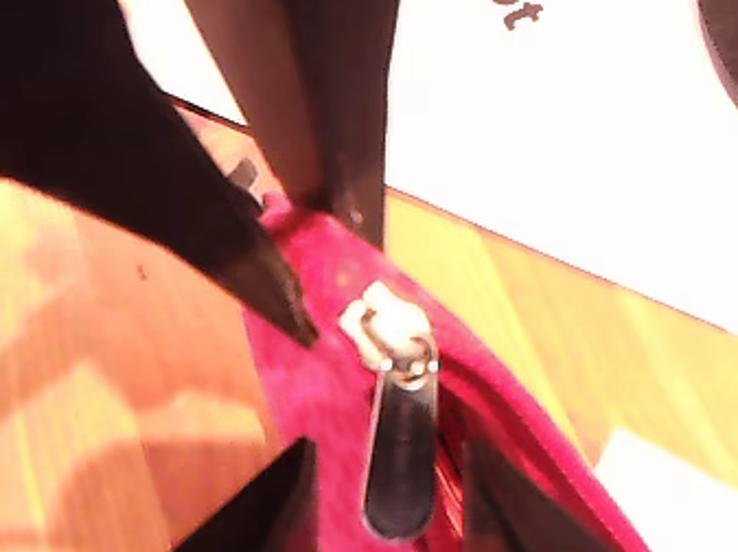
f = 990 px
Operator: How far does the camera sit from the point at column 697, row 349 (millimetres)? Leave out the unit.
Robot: 358
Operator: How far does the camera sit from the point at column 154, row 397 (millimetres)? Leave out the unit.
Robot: 341
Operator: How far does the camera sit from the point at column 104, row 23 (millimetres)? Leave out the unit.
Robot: 84
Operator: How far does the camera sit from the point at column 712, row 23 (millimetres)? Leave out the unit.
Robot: 405
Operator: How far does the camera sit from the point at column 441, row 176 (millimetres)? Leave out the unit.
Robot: 382
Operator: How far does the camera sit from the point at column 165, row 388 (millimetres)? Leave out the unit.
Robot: 343
